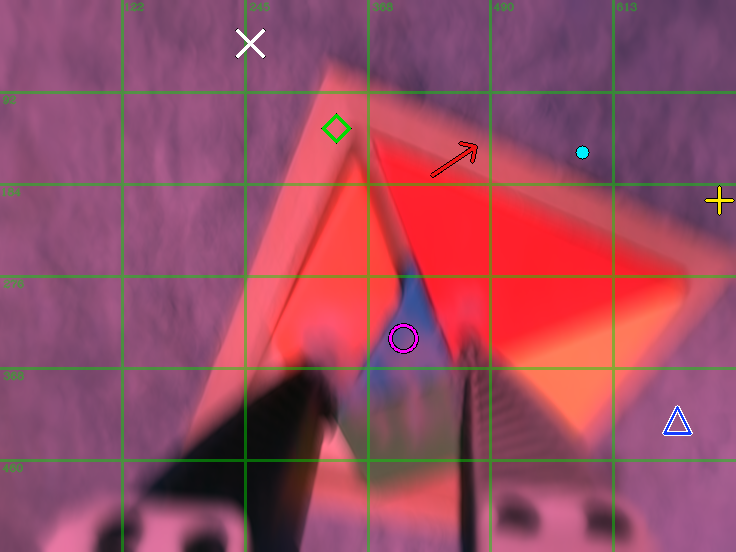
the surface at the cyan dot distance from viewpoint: 128 mm
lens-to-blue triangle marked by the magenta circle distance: 135 mm
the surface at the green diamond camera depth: 110 mm
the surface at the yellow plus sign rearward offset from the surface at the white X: 30 mm
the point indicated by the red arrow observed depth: 115 mm
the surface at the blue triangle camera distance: 177 mm
